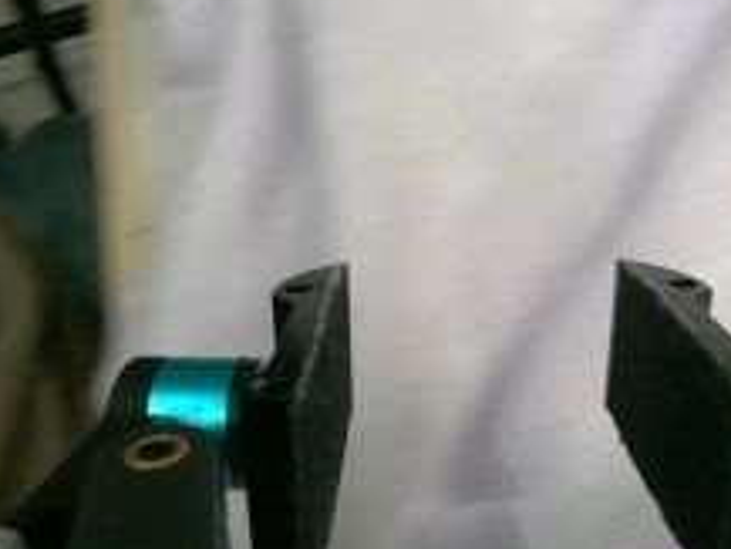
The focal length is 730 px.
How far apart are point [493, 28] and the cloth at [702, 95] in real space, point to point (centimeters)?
About 7.3 centimeters

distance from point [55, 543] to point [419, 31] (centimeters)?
About 22.0 centimeters

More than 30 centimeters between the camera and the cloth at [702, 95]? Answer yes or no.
No

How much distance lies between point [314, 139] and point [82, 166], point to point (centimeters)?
About 19.3 centimeters

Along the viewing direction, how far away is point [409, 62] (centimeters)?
About 24.6 centimeters

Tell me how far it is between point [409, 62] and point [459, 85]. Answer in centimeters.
About 2.2 centimeters

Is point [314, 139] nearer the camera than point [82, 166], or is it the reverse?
Point [314, 139]

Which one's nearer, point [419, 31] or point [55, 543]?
Point [55, 543]

